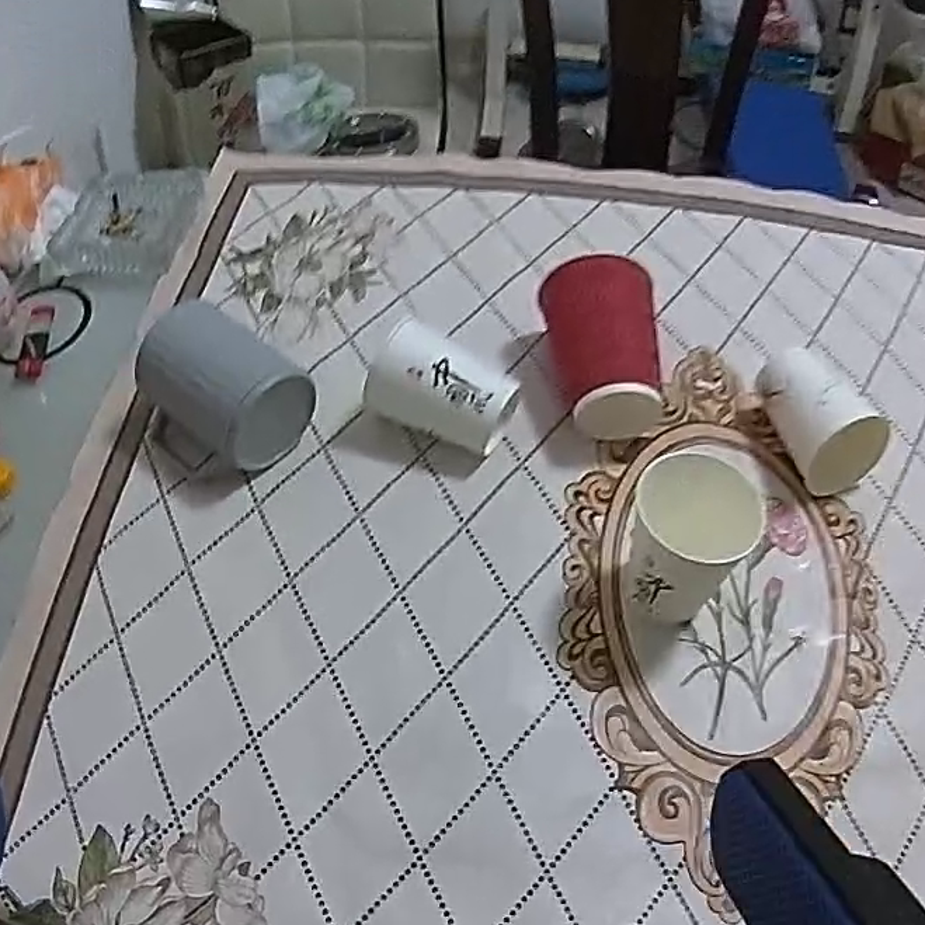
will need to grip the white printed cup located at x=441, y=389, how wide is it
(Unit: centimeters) 6.3 centimeters
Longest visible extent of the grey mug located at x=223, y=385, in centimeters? 12.8 centimeters
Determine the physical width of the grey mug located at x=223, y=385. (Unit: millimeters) 83 millimeters
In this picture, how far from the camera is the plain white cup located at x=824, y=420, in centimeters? 49.6 centimeters
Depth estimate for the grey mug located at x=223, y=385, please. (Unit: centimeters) 53.6 centimeters
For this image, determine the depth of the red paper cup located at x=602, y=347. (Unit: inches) 21.4 inches
